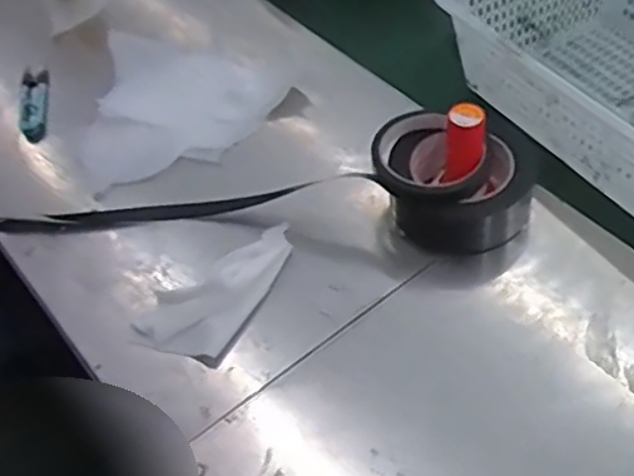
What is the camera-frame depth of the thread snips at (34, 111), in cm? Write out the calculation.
Edge pixels: (36, 70), (32, 144)
True size across the line of sight ≈ 7.9 cm
Apparent size = √((36 − 32)² + (144 − 70)²) = 74 px
Focal length ≈ 720 px
Depth = focal length × true size ÷ apparent size = 720 × 7.9 ÷ 74 = 76.9 cm
